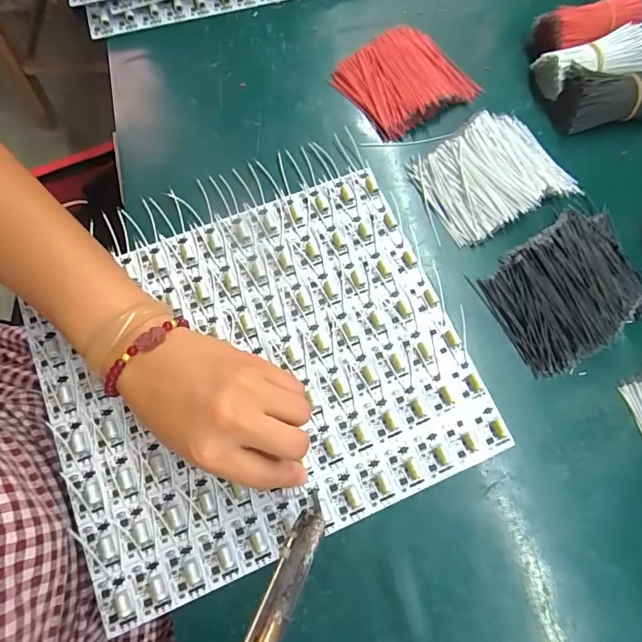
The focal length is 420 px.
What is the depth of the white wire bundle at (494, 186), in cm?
34.1
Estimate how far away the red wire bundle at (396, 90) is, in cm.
37.2
